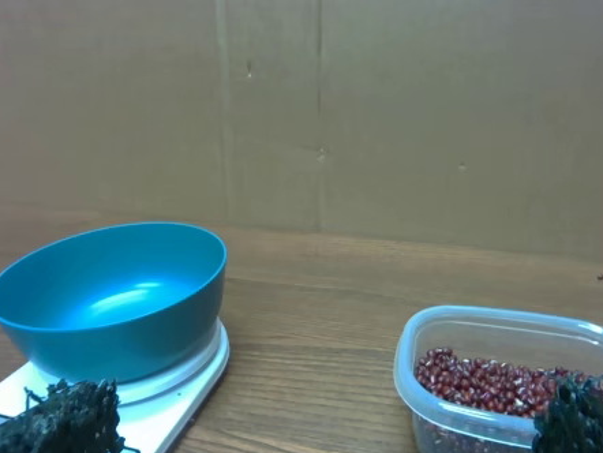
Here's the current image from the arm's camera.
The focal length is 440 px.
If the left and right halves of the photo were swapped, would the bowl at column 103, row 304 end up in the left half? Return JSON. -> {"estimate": "no"}
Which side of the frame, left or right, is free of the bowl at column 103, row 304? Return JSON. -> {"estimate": "right"}
